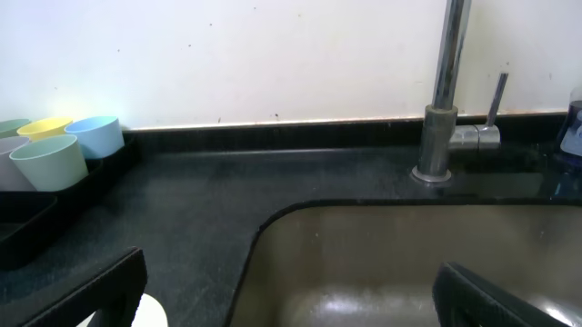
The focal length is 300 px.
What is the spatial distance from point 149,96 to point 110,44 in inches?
3.74

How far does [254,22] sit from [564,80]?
0.473m

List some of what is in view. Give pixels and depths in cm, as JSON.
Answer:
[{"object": "faucet", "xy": [443, 101], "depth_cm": 36.0}]

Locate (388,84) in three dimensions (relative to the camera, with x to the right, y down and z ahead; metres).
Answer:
(0.153, -0.128, 0.460)

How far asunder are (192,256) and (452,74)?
36.0 centimetres

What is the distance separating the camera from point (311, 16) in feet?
1.392

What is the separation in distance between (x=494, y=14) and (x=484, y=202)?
0.881 ft

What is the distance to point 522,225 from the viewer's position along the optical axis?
35.2cm

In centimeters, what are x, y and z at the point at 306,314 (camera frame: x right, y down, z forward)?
(2.0, 17.6, 35.2)

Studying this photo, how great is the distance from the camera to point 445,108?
0.362m

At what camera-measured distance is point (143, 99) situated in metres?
0.506

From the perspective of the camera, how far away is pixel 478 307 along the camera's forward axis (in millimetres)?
77

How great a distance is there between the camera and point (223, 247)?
1.062 feet

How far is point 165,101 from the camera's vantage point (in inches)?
19.86

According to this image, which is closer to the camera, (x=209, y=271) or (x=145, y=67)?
(x=209, y=271)

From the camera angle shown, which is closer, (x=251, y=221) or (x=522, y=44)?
(x=251, y=221)

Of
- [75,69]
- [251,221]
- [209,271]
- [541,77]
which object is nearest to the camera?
[209,271]

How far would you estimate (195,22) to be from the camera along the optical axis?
1.445ft
